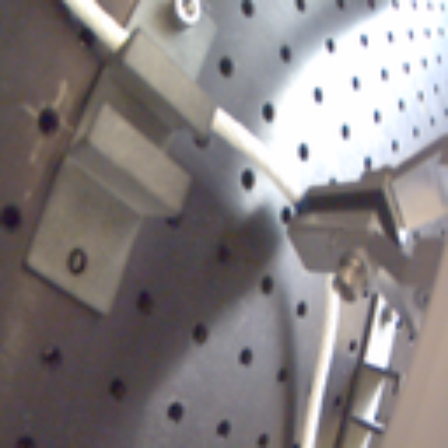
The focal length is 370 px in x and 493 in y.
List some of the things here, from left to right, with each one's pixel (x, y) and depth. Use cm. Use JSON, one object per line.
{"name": "white cable", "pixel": [103, 22], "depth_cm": 10.2}
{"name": "gray metal bracket", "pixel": [117, 173], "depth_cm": 9.2}
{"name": "white cable", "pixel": [222, 124], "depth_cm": 12.4}
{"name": "white cable", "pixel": [330, 316], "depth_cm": 16.4}
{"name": "gray metal bracket", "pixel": [358, 421], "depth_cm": 18.7}

